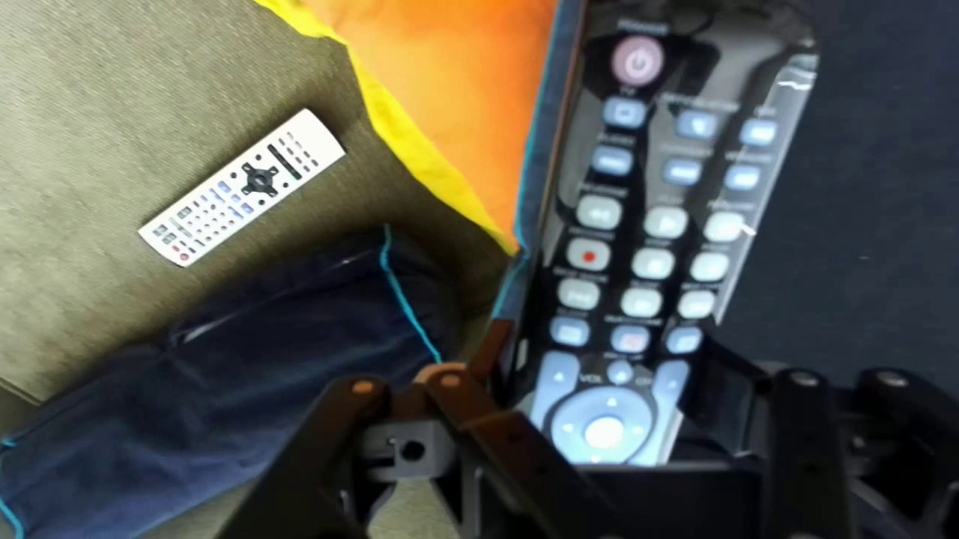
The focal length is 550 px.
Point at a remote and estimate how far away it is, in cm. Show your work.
Position in the image: (297, 150)
Edge pixels: (158, 252), (327, 129)
Span in pixels = √((327 - 158)² + (252 - 129)²) = 209 px
Physical span ≈ 19.5 cm
Depth = focal length · physical span / span in pixels = 550 · 19.5 / 209 = 51.3 cm
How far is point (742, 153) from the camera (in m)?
0.116
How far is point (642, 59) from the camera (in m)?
0.109
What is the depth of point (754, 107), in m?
0.112
